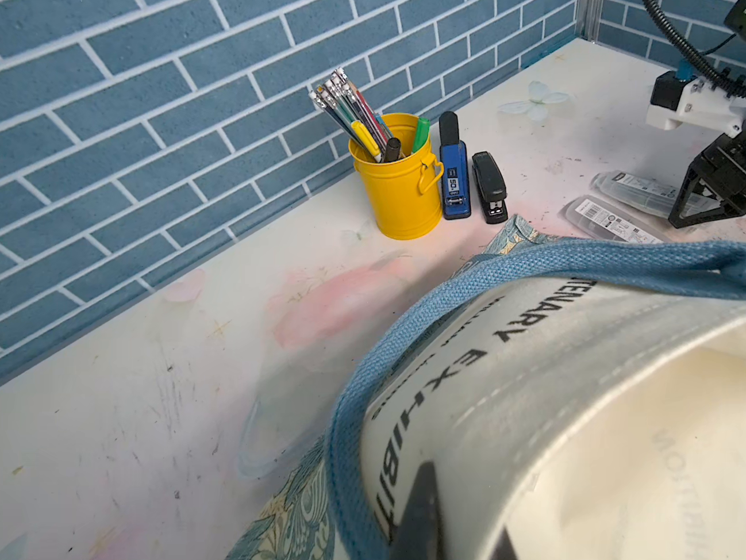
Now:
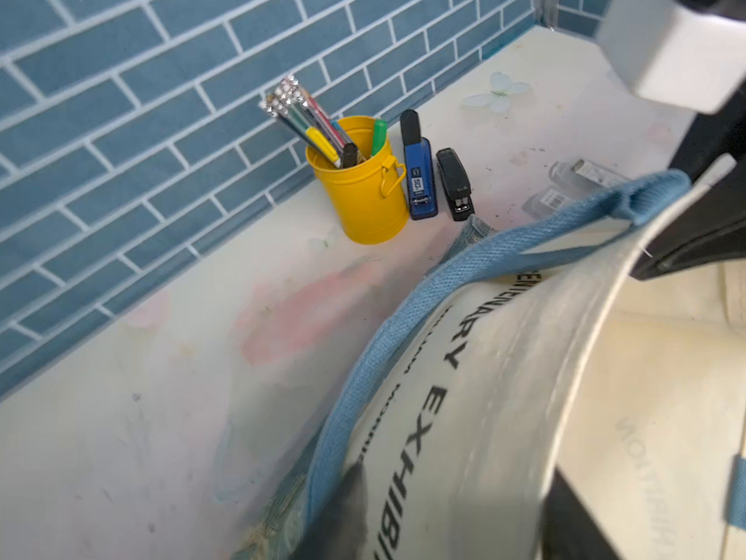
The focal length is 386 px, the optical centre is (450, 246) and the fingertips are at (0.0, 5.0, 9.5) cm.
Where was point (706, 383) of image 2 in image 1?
out of view
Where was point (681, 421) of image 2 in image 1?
[725, 438]
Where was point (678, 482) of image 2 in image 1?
[717, 498]
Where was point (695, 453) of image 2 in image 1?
[737, 470]
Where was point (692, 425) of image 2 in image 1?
[736, 442]
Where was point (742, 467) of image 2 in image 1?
out of view
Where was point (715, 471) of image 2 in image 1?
out of view
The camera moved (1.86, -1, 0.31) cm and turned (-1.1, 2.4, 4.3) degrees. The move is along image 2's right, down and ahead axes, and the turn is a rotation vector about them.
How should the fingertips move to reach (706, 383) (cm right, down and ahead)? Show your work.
Match in image 1: out of view, so can't triangulate
Estimated depth ~ 22.0 cm
Right of the camera ~ 14.6 cm
Down from the camera ~ 7.2 cm
From the fingertips = (right, down, depth) - fingertips = (14.6, 7.2, 22.0) - (0.0, 5.0, 9.5) = (14.6, 2.2, 12.5) cm
Between the fingers? no
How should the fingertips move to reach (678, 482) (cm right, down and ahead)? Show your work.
Match in image 1: (717, 498)
Lens distortion: small
With the camera's turn undone = (717, 498) rotated by (1.1, -2.4, -4.3) degrees = (708, 462)
Shift in x = 708 - 678 = 30 px
Pixels from centre = 708 - 450 = 258 px
Depth = (focal length * move right - pixels from centre * move ahead) / shift = (386 * 1.86 - 258 * 0.31) / 30 = (717.96 - 79.98) / 30 = 637.98 / 30 = 21.3 cm
Right of the camera ~ 12.7 cm
Down from the camera ~ 12.2 cm
From the fingertips = (right, down, depth) - fingertips = (12.7, 12.2, 21.3) - (0.0, 5.0, 9.5) = (12.7, 7.2, 11.8) cm
Between the fingers? no
